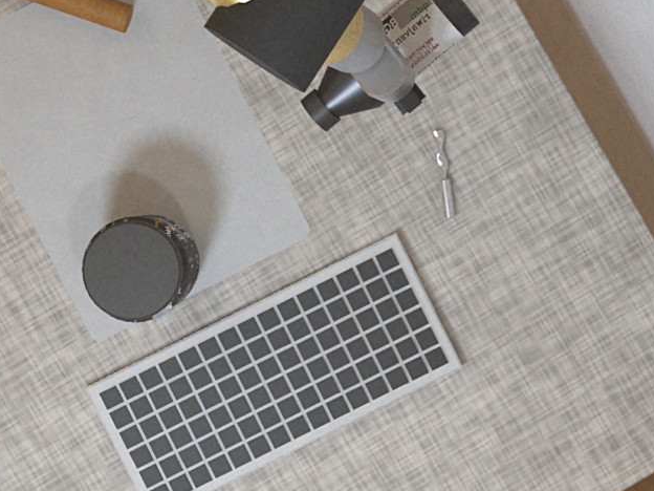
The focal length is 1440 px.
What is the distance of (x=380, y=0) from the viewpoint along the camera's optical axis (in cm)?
124.6

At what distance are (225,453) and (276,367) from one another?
8.7cm

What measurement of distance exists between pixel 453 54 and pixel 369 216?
0.521 ft

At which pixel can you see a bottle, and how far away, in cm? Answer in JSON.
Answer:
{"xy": [411, 35], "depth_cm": 101.0}

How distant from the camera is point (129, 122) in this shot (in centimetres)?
125.0

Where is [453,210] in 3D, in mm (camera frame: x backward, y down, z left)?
(-1245, -30, -109)

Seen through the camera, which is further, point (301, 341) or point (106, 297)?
point (301, 341)

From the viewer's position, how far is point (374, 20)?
91.8cm

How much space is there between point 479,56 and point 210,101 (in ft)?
0.78

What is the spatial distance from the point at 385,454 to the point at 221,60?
0.37 m

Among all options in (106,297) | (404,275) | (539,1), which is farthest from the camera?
(539,1)

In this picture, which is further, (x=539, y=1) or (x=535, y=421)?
(x=539, y=1)

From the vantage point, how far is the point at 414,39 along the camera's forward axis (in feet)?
3.32

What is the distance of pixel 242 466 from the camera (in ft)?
4.09

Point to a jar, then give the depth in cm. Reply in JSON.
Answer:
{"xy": [139, 267], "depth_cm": 112.8}

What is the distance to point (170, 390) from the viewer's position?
4.085ft

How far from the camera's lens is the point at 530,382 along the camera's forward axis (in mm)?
1258

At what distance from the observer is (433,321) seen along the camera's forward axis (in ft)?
4.08

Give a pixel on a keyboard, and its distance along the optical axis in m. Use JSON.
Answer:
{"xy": [275, 375], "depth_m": 1.241}

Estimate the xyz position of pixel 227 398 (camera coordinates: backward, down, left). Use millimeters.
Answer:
(-1242, 132, 86)
